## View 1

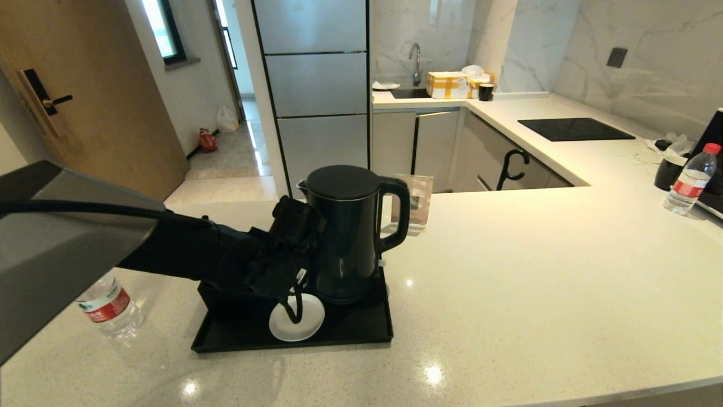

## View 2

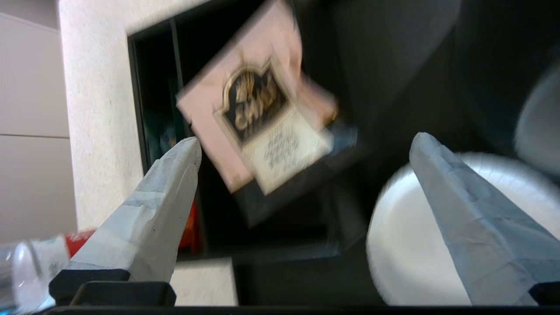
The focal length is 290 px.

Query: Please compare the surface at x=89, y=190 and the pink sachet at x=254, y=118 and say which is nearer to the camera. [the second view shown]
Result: The pink sachet at x=254, y=118
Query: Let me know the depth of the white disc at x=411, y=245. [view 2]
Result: ~19.1cm
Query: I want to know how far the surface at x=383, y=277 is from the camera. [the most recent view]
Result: ~19.0cm
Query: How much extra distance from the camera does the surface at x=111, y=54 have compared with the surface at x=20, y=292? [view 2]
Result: ~19.1cm
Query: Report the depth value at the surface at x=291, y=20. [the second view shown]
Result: ~15.0cm
